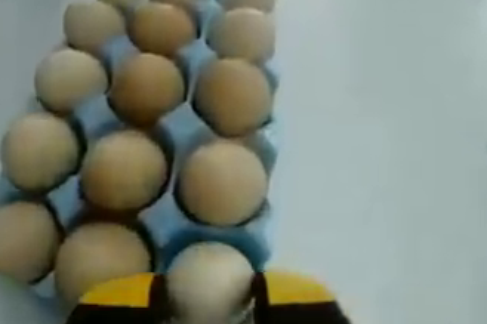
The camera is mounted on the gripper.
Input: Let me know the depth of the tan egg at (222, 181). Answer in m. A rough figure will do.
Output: 0.13m
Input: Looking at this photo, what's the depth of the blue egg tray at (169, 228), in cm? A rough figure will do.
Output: 13cm
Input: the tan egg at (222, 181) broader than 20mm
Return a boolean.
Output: true
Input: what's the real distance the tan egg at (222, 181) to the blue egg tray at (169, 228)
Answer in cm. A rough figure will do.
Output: 3cm
